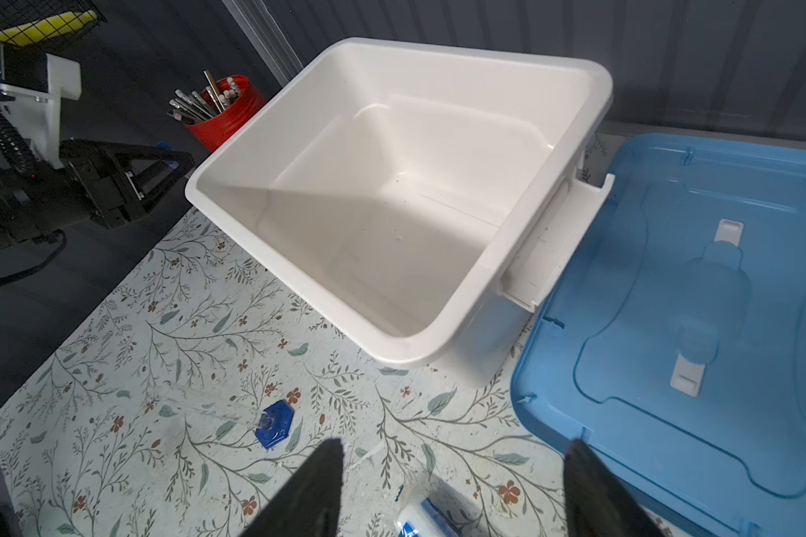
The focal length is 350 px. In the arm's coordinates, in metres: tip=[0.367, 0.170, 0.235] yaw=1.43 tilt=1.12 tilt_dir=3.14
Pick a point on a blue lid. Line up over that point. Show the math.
Blue lid: at (728, 351)
Where the gripper would land: (528, 505)
Error right in the picture: about 0.170 m
Error up in the picture: about 0.090 m
Picture right, in the arm's axes = (cos(yaw), sin(yaw)) = (cos(1.43), sin(1.43)) = (0.140, 0.990)
Picture up, in the arm's axes = (-sin(yaw), cos(yaw)) = (-0.990, 0.140)
Move = error right * picture right + error up * picture up = 0.170 * (0.140, 0.990) + 0.090 * (-0.990, 0.140) = (-0.065, 0.181) m
New position = tip + move = (0.367, 0.170) + (-0.065, 0.181) = (0.302, 0.351) m
Length of the move = sqrt((-0.065)^2 + 0.181^2) = 0.192 m
Lined up before the move (within 0.02 m)? 0.192 >= 0.02, so no
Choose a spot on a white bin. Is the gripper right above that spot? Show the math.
White bin: at (396, 187)
Where the gripper would land: (528, 505)
Error right in the picture: about -0.138 m
Error up in the picture: about 0.359 m
Picture right, in the arm's axes = (cos(yaw), sin(yaw)) = (cos(1.43), sin(1.43)) = (0.140, 0.990)
Picture up, in the arm's axes = (-sin(yaw), cos(yaw)) = (-0.990, 0.140)
Move = error right * picture right + error up * picture up = -0.138 * (0.140, 0.990) + 0.359 * (-0.990, 0.140) = (-0.375, -0.086) m
New position = tip + move = (0.367, 0.170) + (-0.375, -0.086) = (-0.008, 0.084) m
Length of the move = sqrt((-0.375)^2 + (-0.086)^2) = 0.385 m
Lined up (within 0.02 m)? 0.385 >= 0.02, so no
